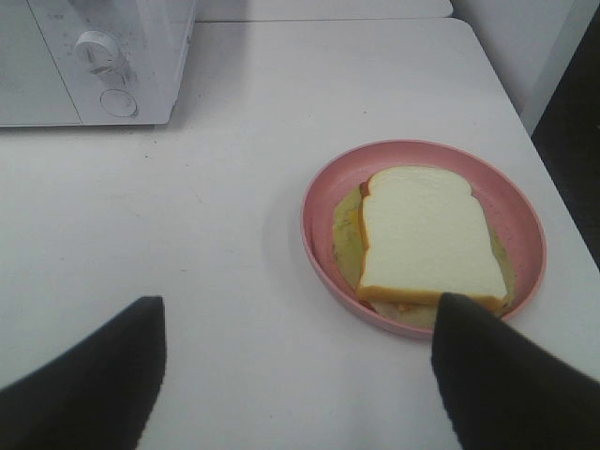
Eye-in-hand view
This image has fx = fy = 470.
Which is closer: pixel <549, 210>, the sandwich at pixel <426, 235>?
the sandwich at pixel <426, 235>

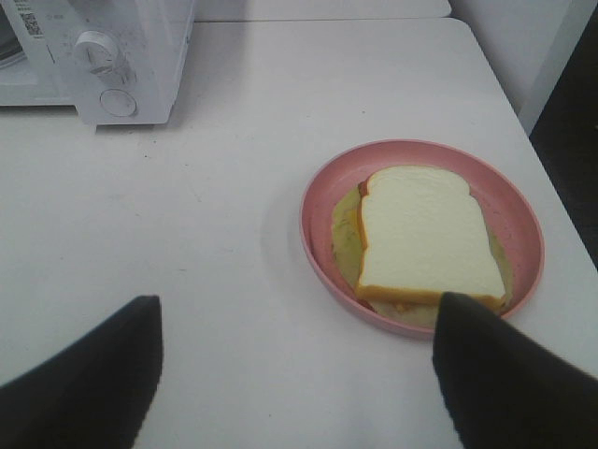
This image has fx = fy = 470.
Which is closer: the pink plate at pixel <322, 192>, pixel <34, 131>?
the pink plate at pixel <322, 192>

